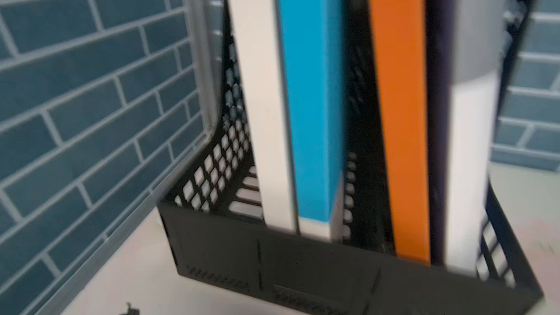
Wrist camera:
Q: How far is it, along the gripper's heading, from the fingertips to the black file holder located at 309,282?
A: Approximately 3.1 inches.
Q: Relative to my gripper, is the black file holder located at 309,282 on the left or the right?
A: I'd say right.
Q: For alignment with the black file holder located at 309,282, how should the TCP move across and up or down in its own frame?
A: It's 1.1 inches right and 3.2 inches down.
